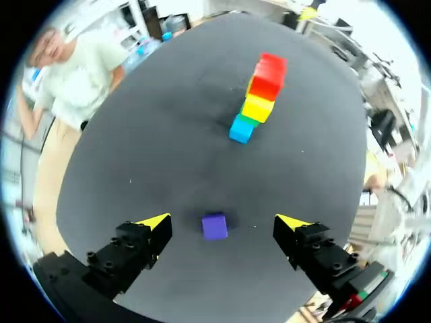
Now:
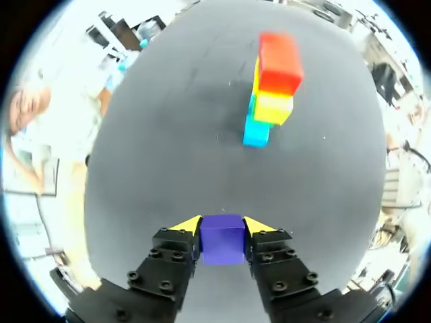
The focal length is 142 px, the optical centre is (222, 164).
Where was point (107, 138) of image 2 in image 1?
[110, 110]
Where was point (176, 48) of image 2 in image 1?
[193, 49]
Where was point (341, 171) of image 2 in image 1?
[313, 183]
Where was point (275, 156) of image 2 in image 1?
[253, 155]
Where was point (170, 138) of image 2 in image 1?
[167, 122]
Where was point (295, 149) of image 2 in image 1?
[273, 153]
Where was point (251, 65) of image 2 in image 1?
hidden
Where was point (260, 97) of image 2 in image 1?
[248, 98]
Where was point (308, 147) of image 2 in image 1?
[285, 154]
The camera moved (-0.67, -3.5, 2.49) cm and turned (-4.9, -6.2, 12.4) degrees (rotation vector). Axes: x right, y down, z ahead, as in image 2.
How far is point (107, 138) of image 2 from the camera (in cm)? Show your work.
Match in image 1: (110, 110)
Lens distortion: too large to triangulate
Depth by eye ~ 23.0 cm
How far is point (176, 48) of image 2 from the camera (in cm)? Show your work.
Match in image 1: (193, 49)
Lens distortion: too large to triangulate
Depth by eye ~ 24.1 cm
